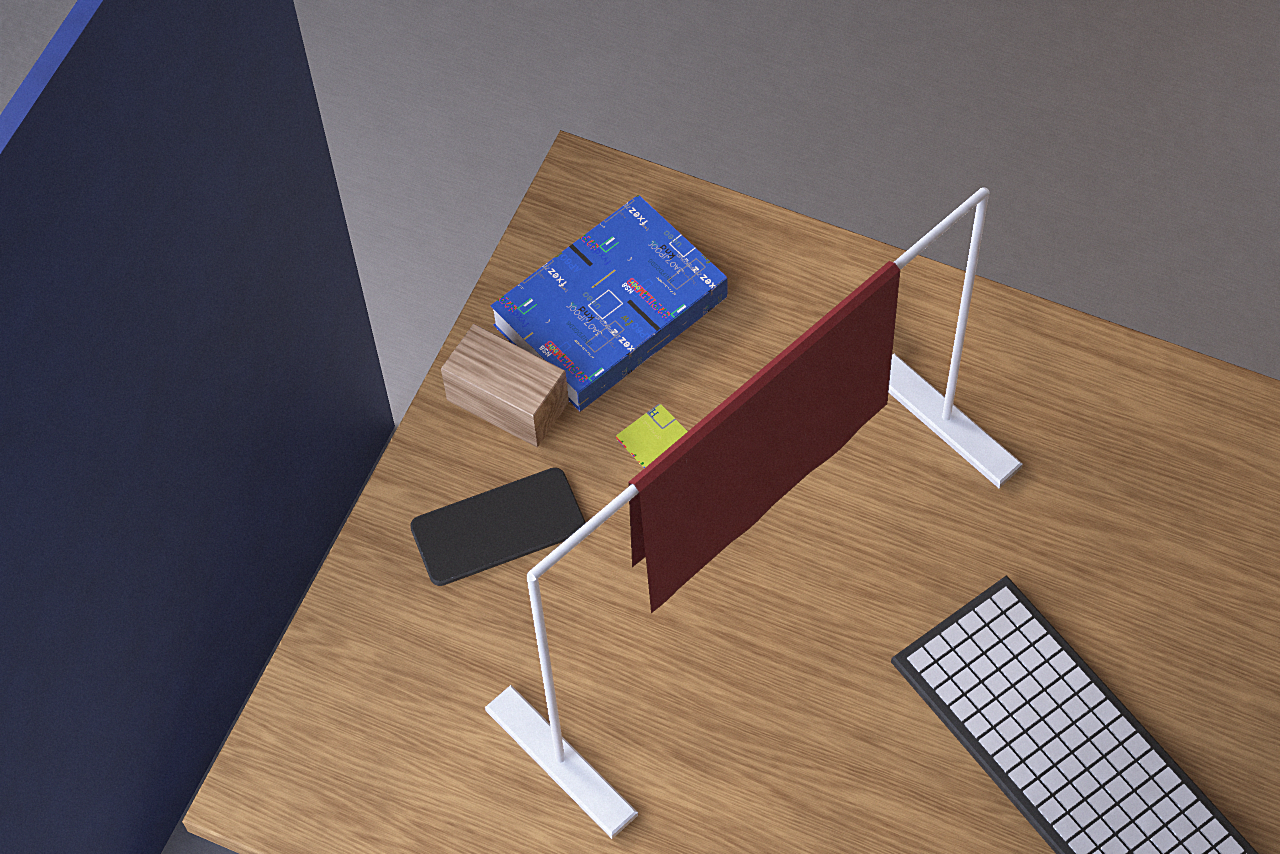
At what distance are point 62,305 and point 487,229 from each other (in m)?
1.210

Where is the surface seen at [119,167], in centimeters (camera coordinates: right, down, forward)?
(-46.7, -23.3, 224.2)

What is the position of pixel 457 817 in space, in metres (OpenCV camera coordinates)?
(-0.154, 0.330, 2.111)

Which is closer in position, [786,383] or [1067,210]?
[786,383]

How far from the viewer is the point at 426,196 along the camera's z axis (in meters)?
3.419

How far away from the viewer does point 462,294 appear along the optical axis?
3342 mm

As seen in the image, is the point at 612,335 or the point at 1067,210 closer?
the point at 612,335

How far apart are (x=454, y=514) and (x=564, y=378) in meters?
0.157

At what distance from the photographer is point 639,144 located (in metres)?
3.450

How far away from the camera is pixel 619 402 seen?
7.538ft

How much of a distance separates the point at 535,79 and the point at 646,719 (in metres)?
1.555

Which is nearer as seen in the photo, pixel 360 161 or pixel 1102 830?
pixel 1102 830

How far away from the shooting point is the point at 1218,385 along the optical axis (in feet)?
7.510

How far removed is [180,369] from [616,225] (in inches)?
19.56

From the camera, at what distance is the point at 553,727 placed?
2.049 metres

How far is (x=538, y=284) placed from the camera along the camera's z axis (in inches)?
91.30

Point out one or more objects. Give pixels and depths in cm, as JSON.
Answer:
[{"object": "phone", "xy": [497, 526], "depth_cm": 223.1}, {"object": "block", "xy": [505, 385], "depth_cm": 224.0}]

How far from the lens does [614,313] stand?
90.62 inches
